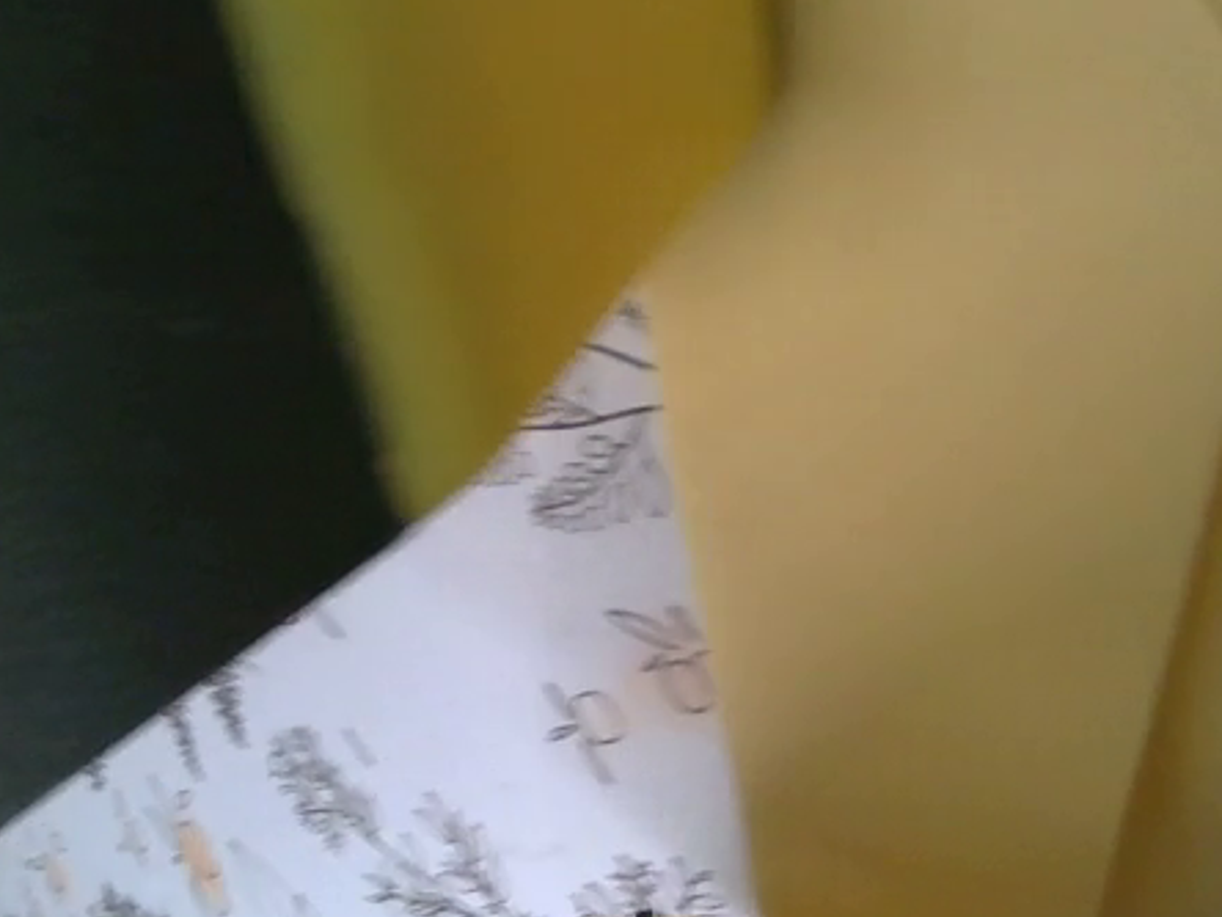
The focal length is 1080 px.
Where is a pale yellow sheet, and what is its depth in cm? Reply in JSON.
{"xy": [959, 315], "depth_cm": 7.0}
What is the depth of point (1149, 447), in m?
0.07
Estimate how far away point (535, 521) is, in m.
0.10
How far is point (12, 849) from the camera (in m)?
0.25
